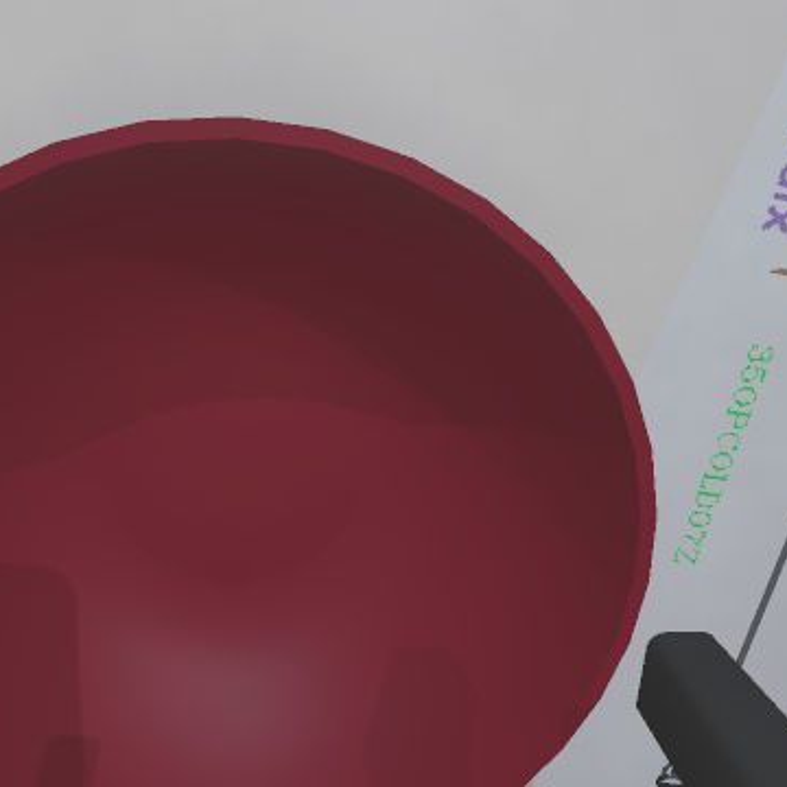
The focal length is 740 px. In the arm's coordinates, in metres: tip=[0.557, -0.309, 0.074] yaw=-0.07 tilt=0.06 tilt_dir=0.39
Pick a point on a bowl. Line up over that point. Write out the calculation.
Bowl: at (221, 471)
Spot straight below the gripper: (285, 465)
Offset right in the image ≈ -0.015 m
Offset up in the image ≈ -0.001 m
Image right, in the arm's axes = (cos(yaw), sin(yaw)) = (cos(-0.07), sin(-0.07)) = (0.998, -0.070)
Image up, in the arm's axes = (-sin(yaw), cos(yaw)) = (0.070, 0.998)
Move = offset right × image right + offset up × image up = -0.015 × (0.998, -0.070) + (-0.001) × (0.070, 0.998) = (-0.015, 0.000) m
Target = tip + move = (0.557, -0.309) + (-0.015, 0.000) = (0.542, -0.309) m
Distance to move = √((-0.015)² + 0.000²) = 0.015 m
Lined up before the move (within 0.02 m)? 0.015 < 0.02, so yes
